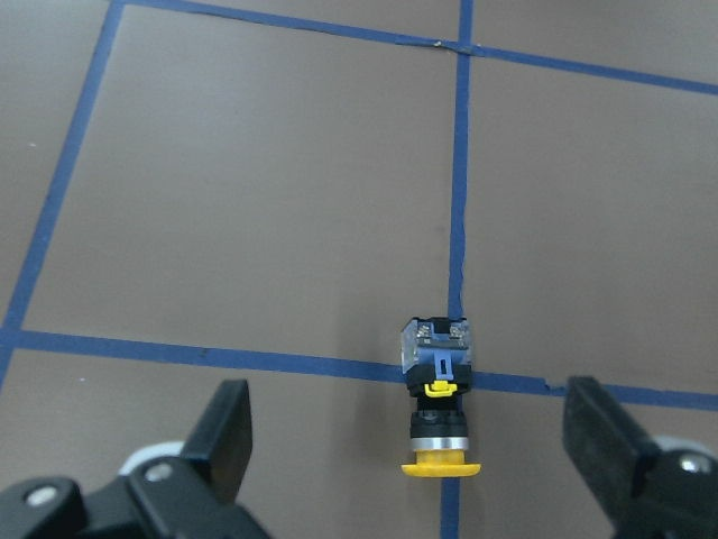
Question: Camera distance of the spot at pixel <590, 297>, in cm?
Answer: 32.4 cm.

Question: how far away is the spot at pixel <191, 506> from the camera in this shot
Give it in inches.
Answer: 3.5 in.

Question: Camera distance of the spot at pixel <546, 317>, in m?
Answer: 0.316 m.

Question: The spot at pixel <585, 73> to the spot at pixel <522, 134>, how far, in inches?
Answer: 3.1 in.

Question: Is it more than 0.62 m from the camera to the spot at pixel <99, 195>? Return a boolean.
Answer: False

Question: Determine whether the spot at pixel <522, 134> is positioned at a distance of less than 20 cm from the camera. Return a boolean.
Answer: False

